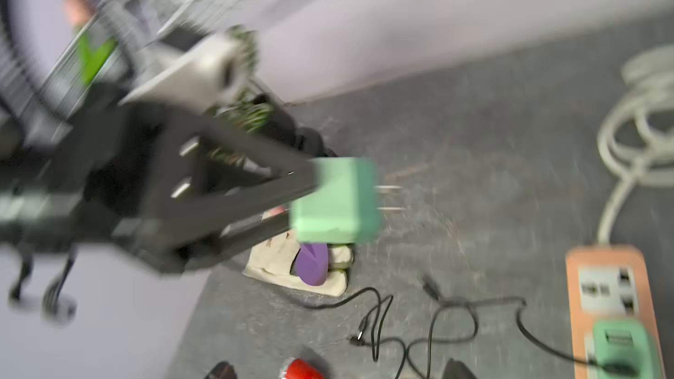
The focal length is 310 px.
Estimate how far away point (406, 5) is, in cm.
48.5
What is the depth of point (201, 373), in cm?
53.6
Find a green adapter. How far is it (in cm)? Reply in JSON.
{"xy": [335, 216], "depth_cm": 14.8}
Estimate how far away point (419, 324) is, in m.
0.35
